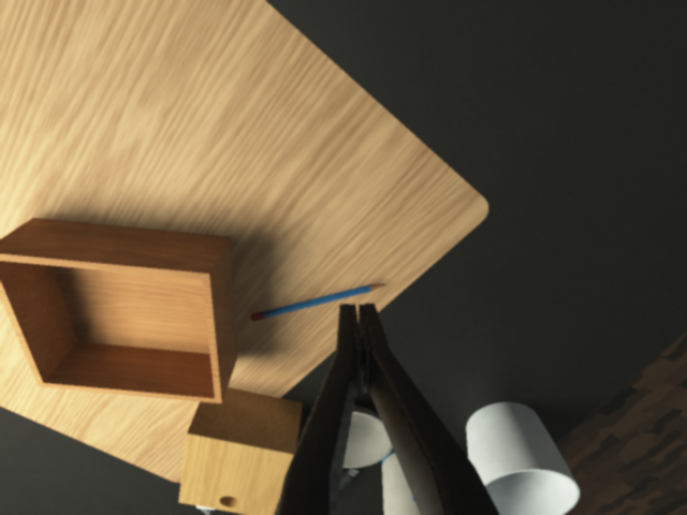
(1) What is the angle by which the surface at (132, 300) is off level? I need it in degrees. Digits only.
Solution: 0
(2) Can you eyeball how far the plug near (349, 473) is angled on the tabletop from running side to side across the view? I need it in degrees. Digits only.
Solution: 62
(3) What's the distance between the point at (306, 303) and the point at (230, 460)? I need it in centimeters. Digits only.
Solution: 18.1
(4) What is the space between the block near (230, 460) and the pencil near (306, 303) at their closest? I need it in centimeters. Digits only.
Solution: 10.3
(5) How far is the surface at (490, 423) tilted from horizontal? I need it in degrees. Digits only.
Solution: 82
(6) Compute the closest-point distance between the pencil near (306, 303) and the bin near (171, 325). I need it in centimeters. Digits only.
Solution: 1.6
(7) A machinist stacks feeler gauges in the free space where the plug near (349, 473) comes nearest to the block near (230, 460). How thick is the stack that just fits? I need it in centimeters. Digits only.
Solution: 7.1
